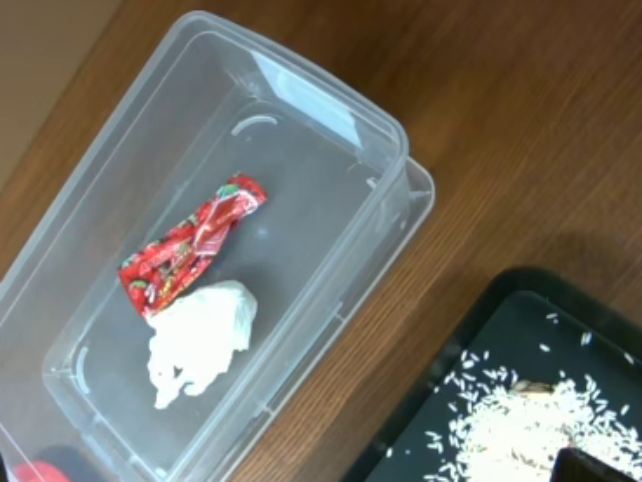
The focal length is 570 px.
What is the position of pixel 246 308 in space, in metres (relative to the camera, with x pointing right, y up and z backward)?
(-0.054, -0.049, -0.398)

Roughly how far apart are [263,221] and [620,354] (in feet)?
0.83

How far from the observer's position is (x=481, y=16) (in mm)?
418

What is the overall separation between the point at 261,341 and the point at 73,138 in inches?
10.61

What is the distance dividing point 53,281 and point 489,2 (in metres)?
0.38

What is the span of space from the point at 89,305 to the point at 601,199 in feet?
1.27

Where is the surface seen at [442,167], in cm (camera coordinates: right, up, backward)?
(8.3, 5.0, -40.2)

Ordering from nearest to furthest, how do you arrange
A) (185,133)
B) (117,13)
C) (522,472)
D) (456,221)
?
1. (522,472)
2. (456,221)
3. (185,133)
4. (117,13)

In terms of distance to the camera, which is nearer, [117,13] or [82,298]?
[82,298]

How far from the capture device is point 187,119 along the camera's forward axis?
42.8 cm

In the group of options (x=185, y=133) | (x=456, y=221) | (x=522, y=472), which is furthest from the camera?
(x=185, y=133)

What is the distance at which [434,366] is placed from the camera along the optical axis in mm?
373

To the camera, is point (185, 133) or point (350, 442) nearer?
point (350, 442)

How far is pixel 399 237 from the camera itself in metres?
0.40

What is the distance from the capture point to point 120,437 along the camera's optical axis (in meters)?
0.43

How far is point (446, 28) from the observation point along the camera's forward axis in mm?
423

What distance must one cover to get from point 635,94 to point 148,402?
15.91 inches

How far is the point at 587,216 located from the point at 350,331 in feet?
0.55

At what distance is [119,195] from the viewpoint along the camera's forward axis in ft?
1.35

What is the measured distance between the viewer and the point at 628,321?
13.35 inches

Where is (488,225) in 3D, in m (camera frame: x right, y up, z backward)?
(0.110, 0.010, -0.386)

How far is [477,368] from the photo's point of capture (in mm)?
370

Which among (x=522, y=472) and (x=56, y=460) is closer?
(x=522, y=472)
